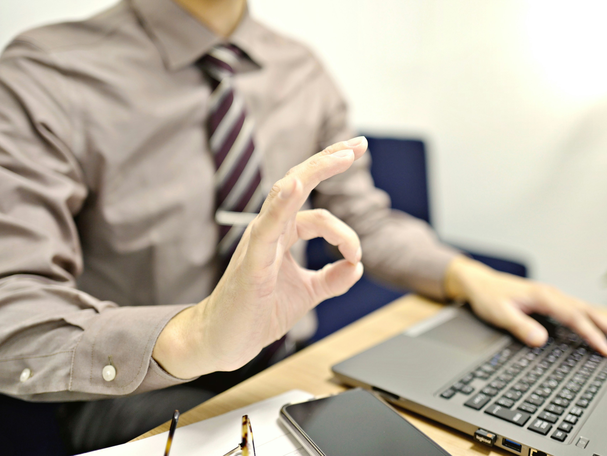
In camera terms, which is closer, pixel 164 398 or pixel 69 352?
pixel 69 352

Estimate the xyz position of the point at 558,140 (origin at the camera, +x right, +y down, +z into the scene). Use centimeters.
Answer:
(61, -21, 102)

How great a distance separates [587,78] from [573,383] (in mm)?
707

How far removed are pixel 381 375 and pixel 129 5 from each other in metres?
0.71

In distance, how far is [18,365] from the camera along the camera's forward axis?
469 millimetres

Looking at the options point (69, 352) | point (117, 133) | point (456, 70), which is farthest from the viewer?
point (456, 70)

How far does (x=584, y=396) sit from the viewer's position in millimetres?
469

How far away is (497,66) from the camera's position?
3.84 ft

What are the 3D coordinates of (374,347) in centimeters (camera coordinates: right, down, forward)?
(10, 17, 60)

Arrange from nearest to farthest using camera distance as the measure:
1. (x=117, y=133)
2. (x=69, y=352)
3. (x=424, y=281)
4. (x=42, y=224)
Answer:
(x=69, y=352) < (x=42, y=224) < (x=117, y=133) < (x=424, y=281)

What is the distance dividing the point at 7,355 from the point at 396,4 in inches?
52.3

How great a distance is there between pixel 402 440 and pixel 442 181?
47.1 inches

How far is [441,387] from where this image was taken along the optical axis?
0.49 metres

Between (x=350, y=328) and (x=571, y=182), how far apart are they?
0.67 meters

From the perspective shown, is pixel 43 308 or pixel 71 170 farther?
pixel 71 170

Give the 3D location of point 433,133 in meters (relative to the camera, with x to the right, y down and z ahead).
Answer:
(0.44, -0.32, 1.45)

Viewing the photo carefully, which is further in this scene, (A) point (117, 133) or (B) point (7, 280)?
(A) point (117, 133)

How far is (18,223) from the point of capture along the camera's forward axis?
533 mm

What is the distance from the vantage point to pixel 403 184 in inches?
58.4

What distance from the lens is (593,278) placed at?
3.24 ft

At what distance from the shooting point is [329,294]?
0.48 m

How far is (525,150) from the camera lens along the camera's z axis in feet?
3.72

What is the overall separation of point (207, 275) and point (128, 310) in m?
0.28
